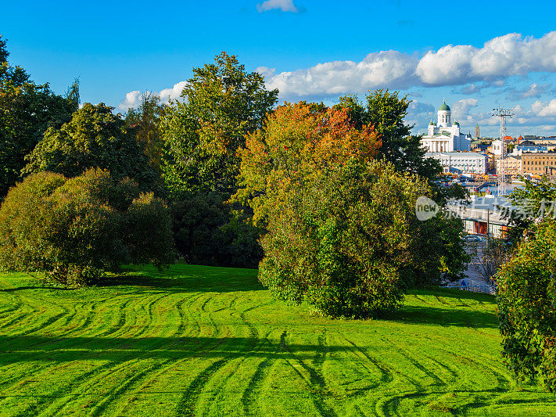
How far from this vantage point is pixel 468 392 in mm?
10526

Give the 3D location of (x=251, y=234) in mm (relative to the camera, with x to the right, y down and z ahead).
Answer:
(-2122, 2057, 37366)

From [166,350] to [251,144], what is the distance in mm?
20832

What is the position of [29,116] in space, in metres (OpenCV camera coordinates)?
(-20.47, -7.53, 38.48)

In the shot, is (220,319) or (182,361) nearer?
(182,361)

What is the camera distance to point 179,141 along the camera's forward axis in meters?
44.1

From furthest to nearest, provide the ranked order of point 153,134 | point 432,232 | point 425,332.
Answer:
point 153,134 → point 432,232 → point 425,332

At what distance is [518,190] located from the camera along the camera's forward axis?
9043mm

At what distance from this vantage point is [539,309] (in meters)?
8.01

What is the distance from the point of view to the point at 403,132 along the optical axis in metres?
46.5

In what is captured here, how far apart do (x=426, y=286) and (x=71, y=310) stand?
57.2 ft

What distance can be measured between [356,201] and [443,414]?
10.1 metres

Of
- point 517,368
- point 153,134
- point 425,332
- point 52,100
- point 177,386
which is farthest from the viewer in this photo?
point 153,134

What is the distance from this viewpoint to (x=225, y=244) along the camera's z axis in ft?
131

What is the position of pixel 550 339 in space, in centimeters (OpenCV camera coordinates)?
(463, 223, 797)

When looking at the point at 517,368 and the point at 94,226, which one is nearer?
the point at 517,368

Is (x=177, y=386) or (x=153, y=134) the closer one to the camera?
(x=177, y=386)

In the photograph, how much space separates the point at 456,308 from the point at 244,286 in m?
11.8

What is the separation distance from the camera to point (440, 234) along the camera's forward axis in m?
25.0

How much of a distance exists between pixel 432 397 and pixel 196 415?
16.5 feet

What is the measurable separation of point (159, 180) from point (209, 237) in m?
7.98

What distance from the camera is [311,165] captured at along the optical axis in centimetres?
2679

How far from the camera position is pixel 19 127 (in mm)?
36384
